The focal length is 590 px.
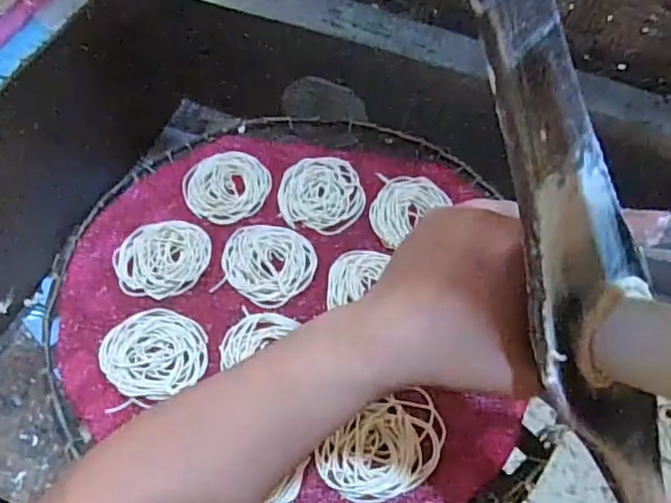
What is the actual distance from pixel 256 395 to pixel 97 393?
0.642 feet

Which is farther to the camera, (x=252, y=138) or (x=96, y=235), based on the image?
(x=252, y=138)

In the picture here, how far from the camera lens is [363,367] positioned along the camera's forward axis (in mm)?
253

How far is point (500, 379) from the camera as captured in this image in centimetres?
24.4

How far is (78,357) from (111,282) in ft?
0.210

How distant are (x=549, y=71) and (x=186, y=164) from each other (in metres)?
0.394

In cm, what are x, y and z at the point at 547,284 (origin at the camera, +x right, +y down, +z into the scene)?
(7.3, 1.1, 20.5)

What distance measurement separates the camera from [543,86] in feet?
0.598

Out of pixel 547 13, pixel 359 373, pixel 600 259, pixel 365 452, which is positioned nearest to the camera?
pixel 547 13

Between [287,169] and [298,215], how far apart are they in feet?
0.167

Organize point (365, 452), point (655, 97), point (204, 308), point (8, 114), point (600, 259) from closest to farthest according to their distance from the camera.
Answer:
point (600, 259) < point (365, 452) < point (204, 308) < point (8, 114) < point (655, 97)

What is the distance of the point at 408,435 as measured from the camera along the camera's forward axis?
15.70 inches

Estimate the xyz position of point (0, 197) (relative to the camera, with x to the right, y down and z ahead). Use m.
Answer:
(-0.327, -0.052, 0.561)

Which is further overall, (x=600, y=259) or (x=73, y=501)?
(x=73, y=501)

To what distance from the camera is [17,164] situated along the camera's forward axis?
56.7 centimetres

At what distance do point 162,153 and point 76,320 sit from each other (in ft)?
0.574

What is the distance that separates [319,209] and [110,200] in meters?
0.176

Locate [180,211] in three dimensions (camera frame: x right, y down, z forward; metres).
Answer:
(-0.130, -0.033, 0.487)

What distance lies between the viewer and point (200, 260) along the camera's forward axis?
0.466 metres

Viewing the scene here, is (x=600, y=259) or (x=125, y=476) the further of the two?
(x=125, y=476)

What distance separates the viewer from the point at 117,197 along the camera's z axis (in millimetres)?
491

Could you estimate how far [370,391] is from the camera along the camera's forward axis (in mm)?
255

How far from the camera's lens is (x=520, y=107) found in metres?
0.179
